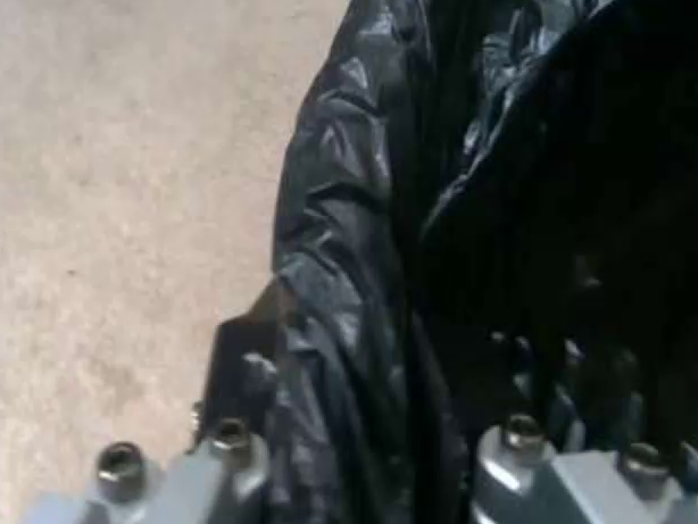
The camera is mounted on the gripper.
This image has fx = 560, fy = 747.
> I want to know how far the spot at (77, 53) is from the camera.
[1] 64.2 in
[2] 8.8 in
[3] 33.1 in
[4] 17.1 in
4
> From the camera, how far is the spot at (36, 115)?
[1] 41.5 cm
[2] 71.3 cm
1
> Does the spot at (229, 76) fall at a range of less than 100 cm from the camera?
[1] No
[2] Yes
2
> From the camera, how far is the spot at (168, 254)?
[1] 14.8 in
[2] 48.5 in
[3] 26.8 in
1
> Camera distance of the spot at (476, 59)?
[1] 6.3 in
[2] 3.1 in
1
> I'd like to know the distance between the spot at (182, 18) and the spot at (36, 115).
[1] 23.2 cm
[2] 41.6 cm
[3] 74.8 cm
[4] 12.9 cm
4
